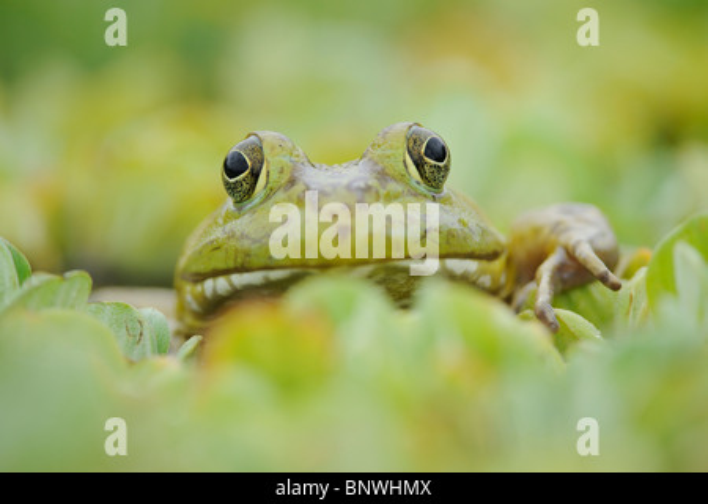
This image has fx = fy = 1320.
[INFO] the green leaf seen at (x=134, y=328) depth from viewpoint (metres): 0.204
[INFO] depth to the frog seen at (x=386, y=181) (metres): 0.243
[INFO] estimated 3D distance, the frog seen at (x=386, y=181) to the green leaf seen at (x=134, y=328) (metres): 0.061
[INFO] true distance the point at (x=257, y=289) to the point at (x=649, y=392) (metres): 0.093
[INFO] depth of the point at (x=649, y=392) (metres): 0.169
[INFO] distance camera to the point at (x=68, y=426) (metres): 0.165
